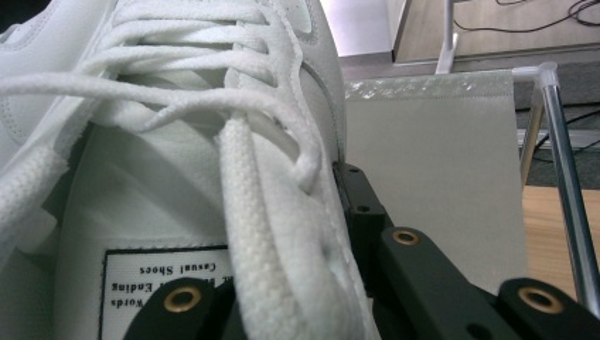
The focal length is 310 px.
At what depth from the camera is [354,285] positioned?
63 millimetres

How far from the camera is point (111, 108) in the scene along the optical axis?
84mm

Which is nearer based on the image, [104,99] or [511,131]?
[104,99]

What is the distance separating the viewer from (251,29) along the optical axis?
0.096 metres

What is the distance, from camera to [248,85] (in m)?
0.084

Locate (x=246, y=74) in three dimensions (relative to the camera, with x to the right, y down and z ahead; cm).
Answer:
(-1.5, -2.7, 8.7)

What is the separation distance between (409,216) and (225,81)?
0.159 m

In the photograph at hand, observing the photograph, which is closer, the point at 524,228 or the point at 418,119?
the point at 524,228

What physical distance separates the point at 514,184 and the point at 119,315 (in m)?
0.215

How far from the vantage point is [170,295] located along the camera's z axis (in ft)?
0.196

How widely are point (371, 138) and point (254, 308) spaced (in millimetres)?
223

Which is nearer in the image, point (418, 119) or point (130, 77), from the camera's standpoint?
point (130, 77)

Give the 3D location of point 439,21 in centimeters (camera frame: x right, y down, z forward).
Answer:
(84.3, -89.1, 182.7)

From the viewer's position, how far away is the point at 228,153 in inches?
2.74

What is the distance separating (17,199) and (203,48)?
61mm

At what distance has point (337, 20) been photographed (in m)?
1.675

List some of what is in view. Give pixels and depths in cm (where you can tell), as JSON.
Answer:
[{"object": "metal frame post", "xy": [562, 170], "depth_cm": 18.5}, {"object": "tongue label", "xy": [166, 274]}]

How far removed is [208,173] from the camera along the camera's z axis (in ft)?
0.306
